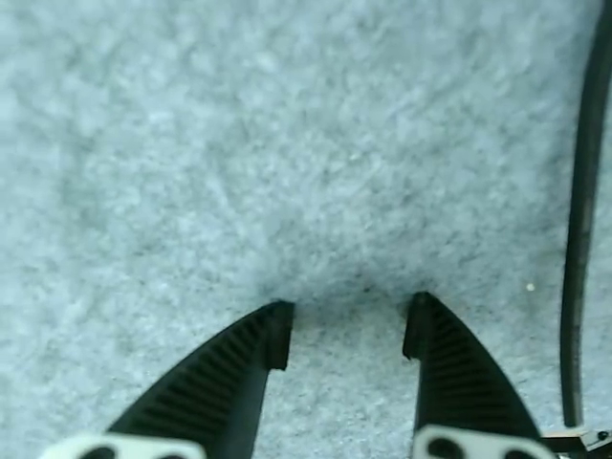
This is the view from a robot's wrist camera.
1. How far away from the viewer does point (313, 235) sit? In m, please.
0.098 m
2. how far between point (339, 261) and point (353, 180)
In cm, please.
2.4 cm
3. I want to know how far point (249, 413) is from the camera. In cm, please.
9.2 cm
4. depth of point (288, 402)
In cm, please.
14.6 cm
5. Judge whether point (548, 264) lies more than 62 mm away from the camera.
Yes
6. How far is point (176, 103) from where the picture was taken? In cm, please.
7.4 cm
